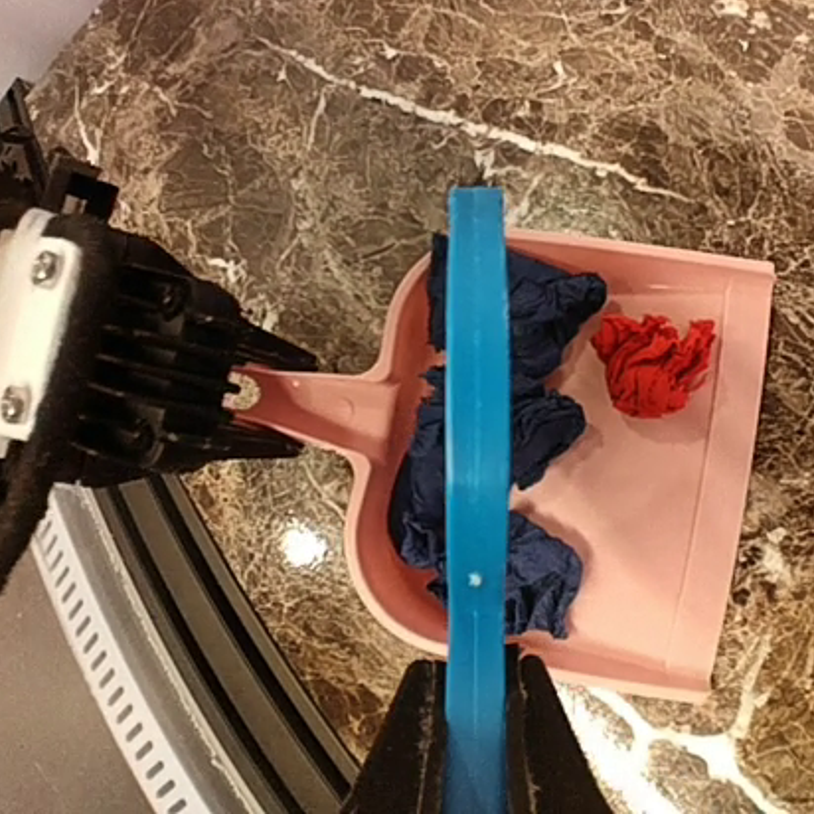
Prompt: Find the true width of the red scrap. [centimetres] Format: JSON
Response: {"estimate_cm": 3.4}

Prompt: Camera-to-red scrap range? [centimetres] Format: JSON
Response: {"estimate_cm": 21.5}

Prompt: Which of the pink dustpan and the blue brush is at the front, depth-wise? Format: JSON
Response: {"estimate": "blue brush"}

